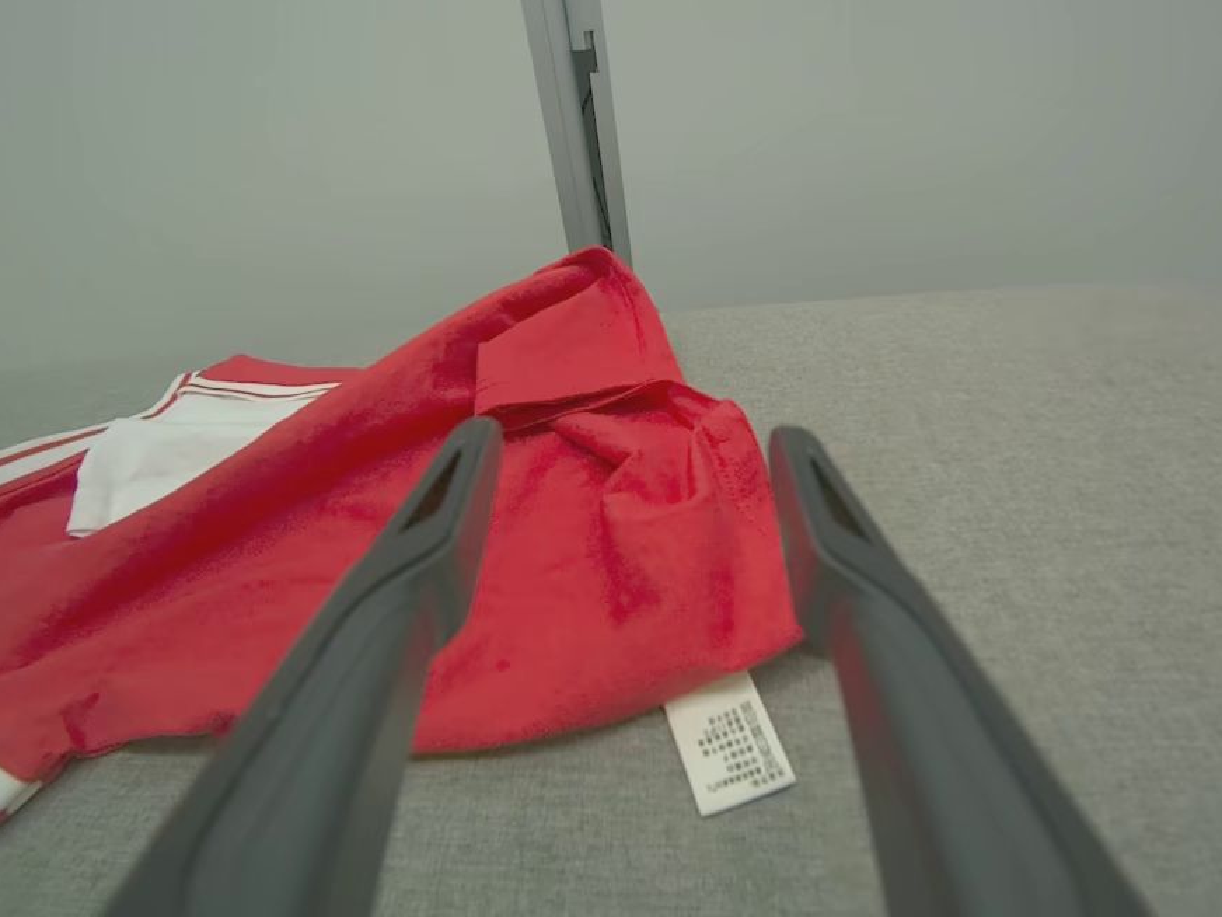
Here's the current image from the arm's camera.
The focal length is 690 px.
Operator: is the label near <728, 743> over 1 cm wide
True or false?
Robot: True
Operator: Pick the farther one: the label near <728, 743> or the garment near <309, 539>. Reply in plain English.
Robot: As for the label near <728, 743> and the garment near <309, 539>, the farther away is the garment.
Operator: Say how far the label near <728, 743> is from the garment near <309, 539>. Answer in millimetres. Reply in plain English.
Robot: Measured in 3D, the distance from the label near <728, 743> to the garment near <309, 539> is 167 mm.
